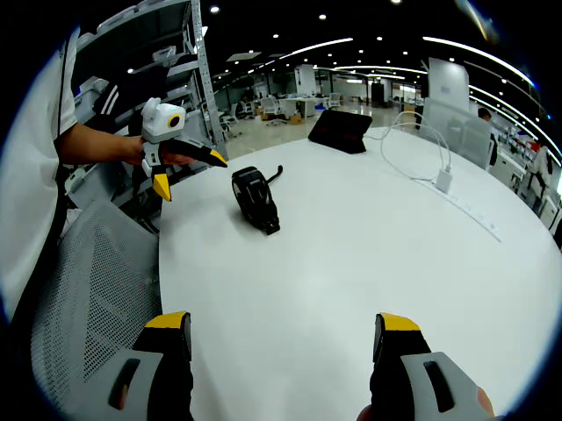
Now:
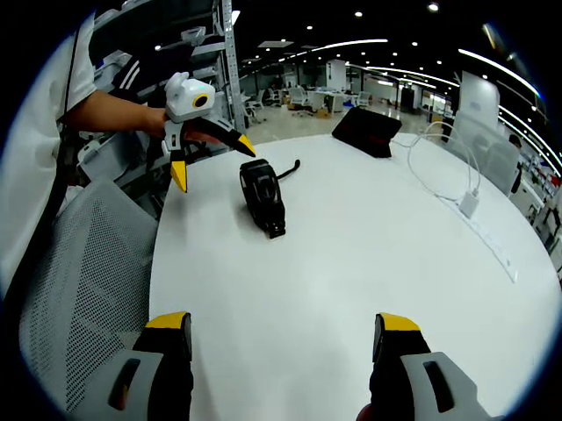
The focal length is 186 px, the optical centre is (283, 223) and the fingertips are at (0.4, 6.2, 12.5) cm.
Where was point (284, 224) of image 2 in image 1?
[278, 220]
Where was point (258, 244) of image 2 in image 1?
[255, 242]
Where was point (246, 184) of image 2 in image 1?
[239, 189]
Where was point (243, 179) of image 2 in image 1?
[236, 185]
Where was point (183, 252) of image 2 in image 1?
[187, 259]
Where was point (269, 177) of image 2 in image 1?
[260, 181]
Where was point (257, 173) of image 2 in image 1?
[249, 178]
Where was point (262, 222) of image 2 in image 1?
[258, 221]
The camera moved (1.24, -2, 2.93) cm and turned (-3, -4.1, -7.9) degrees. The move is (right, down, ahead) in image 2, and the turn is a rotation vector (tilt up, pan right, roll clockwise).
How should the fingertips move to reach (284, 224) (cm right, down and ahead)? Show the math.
Match in image 1: (278, 220)
Lens distortion: small
With the camera's turn undone = (278, 220) rotated by (3, 4.1, 7.9) degrees = (292, 211)
Disparity in y = 211 - 224 = -13 px
Pixels from centre = 211 - 223 = -12 px
Depth = (focal length * move down - pixels from centre * move ahead) / disparity = (186 * (-2) - (-12) * 2.93) / (-13) = (-372 - (-35.16)) / (-13) = -336.84 / (-13) = 25.9 cm
Right of the camera = (x - centre x) * depth / focal length = (284 - 283) * 25.9 / 186 = 0.1 cm
Down from the camera = (y - centre y) * depth / focal length = (224 - 223) * 25.9 / 186 = 0.1 cm
Offset = (right, down, depth) - fingertips = (0.1, 0.1, 25.9) - (0.4, 6.2, 12.5) = (-0.3, -6.1, 13.4) cm
If I closed now, would that point be between the fingertips? no
